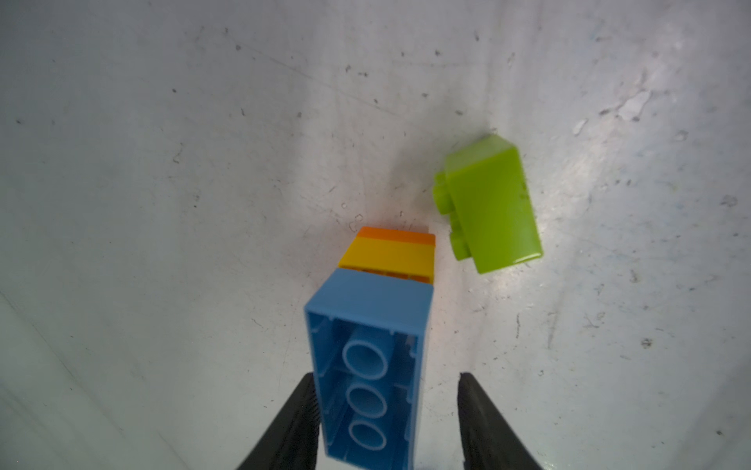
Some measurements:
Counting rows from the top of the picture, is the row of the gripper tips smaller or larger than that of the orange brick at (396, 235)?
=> larger
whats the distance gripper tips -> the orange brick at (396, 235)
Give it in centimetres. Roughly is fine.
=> 5 centimetres
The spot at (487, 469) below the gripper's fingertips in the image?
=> yes
